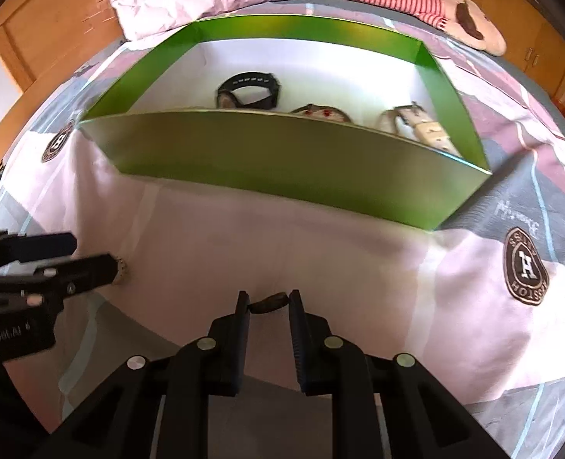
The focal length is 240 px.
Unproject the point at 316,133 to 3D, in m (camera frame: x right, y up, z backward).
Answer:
(0.016, 0.045, -0.105)

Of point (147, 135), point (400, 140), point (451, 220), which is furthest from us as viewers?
point (451, 220)

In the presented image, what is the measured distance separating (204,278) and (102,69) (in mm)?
563

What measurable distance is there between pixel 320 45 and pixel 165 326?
31.1 centimetres

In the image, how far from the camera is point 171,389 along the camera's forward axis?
50 mm

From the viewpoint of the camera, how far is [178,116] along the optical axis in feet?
0.362

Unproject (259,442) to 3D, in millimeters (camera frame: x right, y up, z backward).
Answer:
(-11, -124, -97)

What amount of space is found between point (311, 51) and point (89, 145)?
0.962ft

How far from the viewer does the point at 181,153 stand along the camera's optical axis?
14.1 centimetres

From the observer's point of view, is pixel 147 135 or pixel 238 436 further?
pixel 147 135

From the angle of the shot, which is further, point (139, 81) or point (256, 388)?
point (139, 81)

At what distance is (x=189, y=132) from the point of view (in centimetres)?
12.1

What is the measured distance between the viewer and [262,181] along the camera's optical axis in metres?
0.152

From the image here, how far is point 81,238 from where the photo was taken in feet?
0.511

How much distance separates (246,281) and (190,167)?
0.088 m

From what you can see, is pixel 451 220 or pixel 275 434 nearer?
pixel 275 434

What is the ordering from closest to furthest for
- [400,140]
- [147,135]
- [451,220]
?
[400,140], [147,135], [451,220]

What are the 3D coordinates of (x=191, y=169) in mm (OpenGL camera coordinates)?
(-64, 43, -157)

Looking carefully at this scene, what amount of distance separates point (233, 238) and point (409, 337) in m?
0.130

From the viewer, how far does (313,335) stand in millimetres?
84

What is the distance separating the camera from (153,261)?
0.146 meters

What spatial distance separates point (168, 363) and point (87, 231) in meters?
0.167

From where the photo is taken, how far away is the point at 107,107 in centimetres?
14.3
